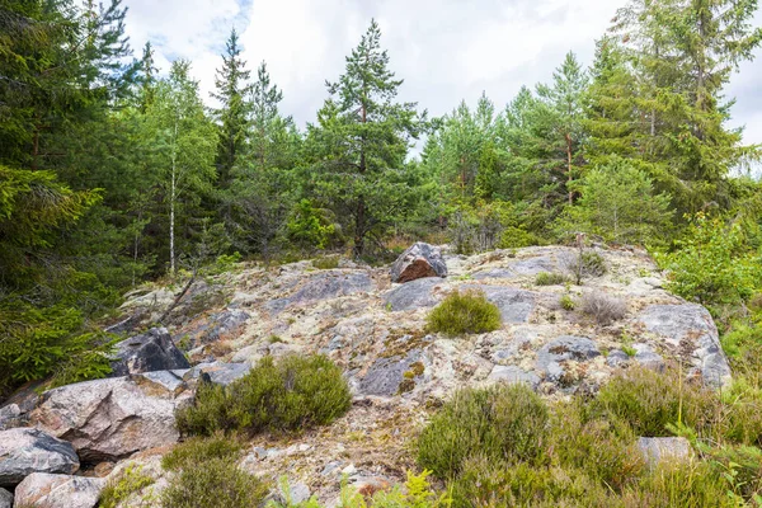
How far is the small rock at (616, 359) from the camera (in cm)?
503.1
